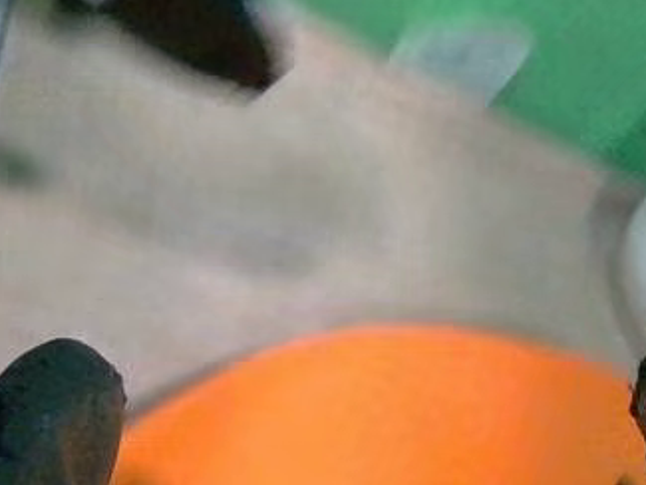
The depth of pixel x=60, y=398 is 83 millimeters.
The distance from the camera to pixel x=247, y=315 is 204 millimeters.
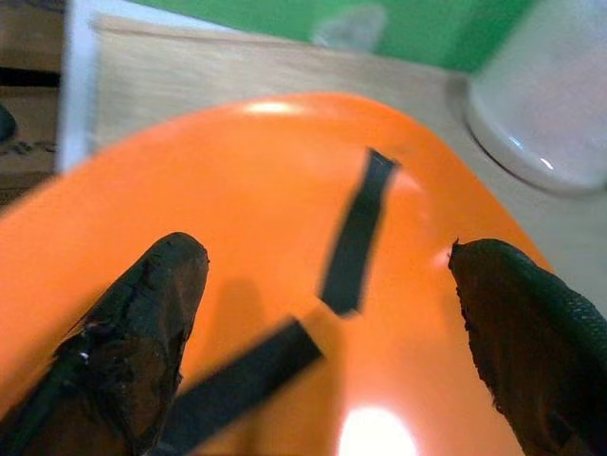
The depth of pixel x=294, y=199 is 171 millimeters.
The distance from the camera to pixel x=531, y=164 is 234 millimeters.
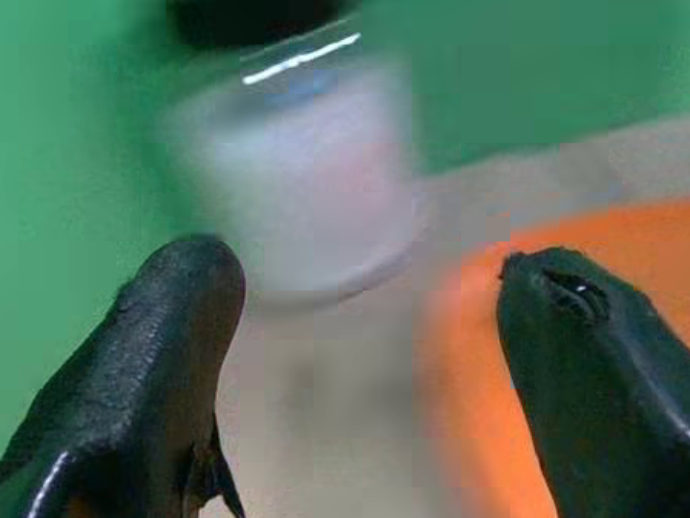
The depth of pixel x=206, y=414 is 85 millimeters.
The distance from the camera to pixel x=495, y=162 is 384 millimeters.
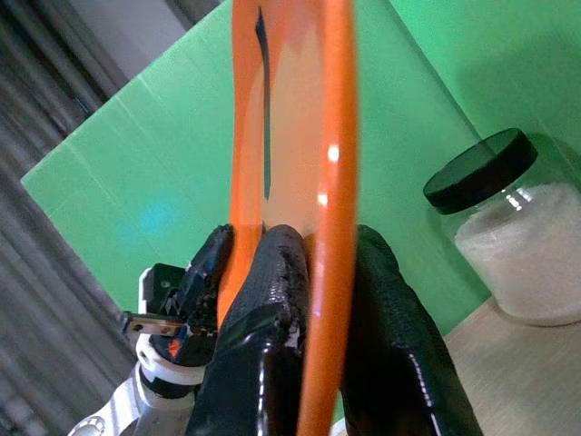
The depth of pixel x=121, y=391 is 307 millimeters.
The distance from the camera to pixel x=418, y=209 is 431 millimeters.
